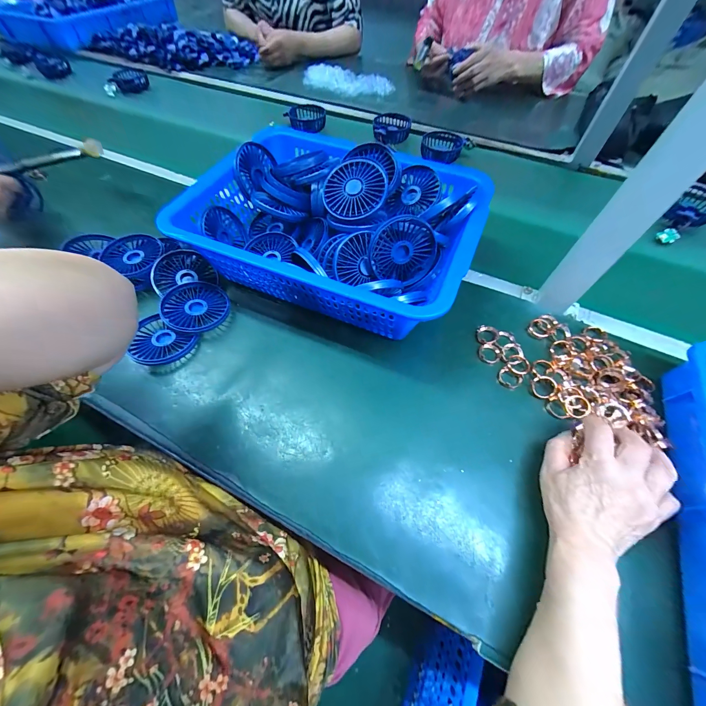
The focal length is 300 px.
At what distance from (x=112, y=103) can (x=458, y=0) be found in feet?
3.739

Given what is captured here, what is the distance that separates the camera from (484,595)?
0.274 metres

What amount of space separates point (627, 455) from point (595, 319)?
0.232m

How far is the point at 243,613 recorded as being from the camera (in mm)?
200

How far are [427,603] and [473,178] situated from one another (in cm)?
51.0

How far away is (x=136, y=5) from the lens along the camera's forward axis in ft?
2.770

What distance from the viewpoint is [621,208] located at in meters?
0.324

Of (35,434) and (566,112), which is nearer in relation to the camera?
(35,434)

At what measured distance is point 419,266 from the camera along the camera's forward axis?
41.1 cm

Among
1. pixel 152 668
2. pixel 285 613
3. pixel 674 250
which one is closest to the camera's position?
pixel 152 668

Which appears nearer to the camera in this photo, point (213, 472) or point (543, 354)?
point (213, 472)

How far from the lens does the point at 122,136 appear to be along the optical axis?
2.604 ft

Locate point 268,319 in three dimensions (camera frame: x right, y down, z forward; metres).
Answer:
(-0.123, -0.049, 0.430)

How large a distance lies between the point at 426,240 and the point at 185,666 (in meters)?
0.427

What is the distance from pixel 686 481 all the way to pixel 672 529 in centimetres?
4.8

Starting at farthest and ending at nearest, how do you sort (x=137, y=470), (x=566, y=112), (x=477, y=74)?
(x=566, y=112), (x=477, y=74), (x=137, y=470)

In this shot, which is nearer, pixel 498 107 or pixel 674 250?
pixel 674 250

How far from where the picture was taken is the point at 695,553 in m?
0.266

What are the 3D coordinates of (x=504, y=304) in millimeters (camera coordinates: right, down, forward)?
(227, -72, 444)

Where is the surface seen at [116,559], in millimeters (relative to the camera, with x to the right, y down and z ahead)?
(-142, 123, 178)

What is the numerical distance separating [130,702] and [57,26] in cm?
136.0

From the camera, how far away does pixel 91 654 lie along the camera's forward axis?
0.140 metres

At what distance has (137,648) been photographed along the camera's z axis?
15.4cm
